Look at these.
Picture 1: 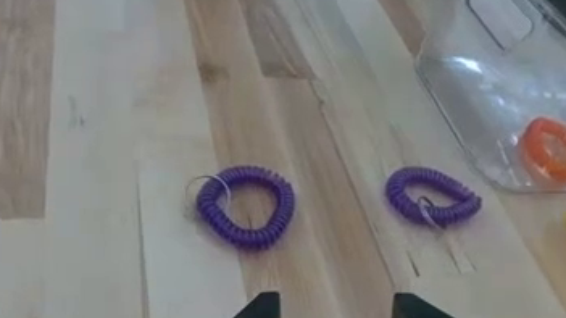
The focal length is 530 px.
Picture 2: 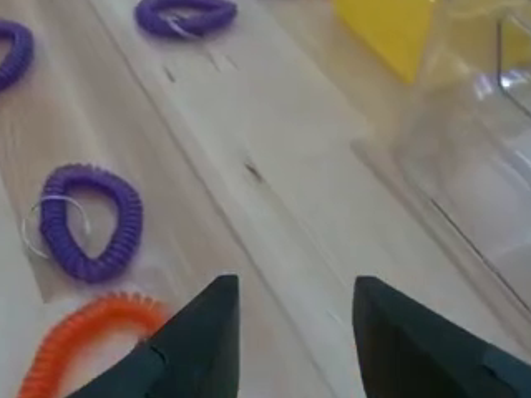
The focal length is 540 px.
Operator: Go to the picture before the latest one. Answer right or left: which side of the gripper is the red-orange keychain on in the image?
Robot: right
